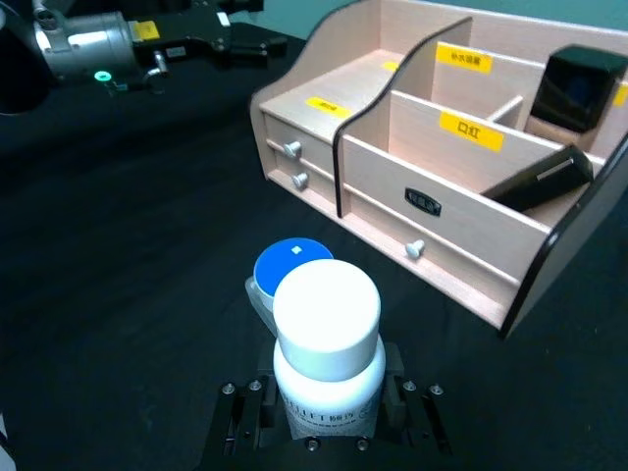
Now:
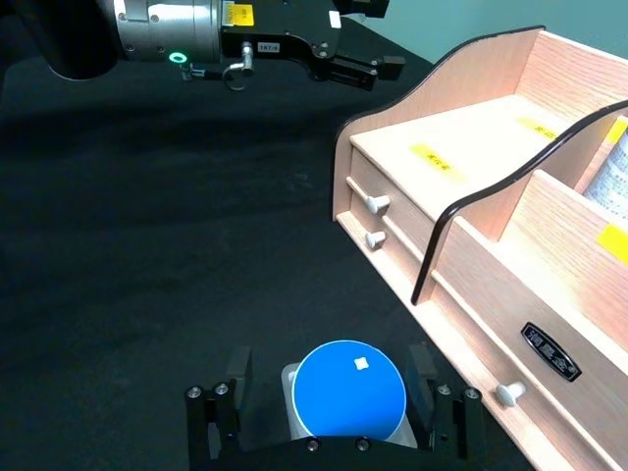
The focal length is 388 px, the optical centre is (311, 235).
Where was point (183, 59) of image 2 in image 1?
[108, 76]
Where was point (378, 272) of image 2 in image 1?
[310, 205]
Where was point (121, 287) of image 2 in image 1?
[106, 270]
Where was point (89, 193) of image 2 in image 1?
[52, 212]
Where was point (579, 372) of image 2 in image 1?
[440, 206]
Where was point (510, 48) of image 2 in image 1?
[363, 13]
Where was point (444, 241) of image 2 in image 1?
[342, 157]
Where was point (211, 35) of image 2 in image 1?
[126, 51]
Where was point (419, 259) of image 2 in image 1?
[332, 180]
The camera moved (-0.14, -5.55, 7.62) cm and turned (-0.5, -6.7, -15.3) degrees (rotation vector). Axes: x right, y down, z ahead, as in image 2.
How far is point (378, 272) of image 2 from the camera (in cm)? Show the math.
Match in image 1: (310, 205)
Lens distortion: small
Without the rotation = (310, 205) rotated by (0.5, 6.7, 15.3) degrees = (364, 208)
Parallax in y = 208 - 272 = -64 px
Pixels from centre = 208 - 235 = -27 px
Depth = (focal length * move down - pixels from centre * move ahead) / parallax = (388 * (-5.55) - (-27) * 7.62) / (-64) = (-2153.4 - (-205.74)) / (-64) = -1947.66 / (-64) = 30.4 cm
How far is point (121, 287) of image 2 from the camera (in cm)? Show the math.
Match in image 1: (106, 270)
Lens distortion: small
Without the rotation = (106, 270) rotated by (0.5, 6.7, 15.3) degrees = (159, 218)
Parallax in y = 218 - 287 = -69 px
Pixels from centre = 218 - 235 = -17 px
Depth = (focal length * move down - pixels from centre * move ahead) / parallax = (388 * (-5.55) - (-17) * 7.62) / (-69) = (-2153.4 - (-129.54)) / (-69) = -2023.86 / (-69) = 29.3 cm
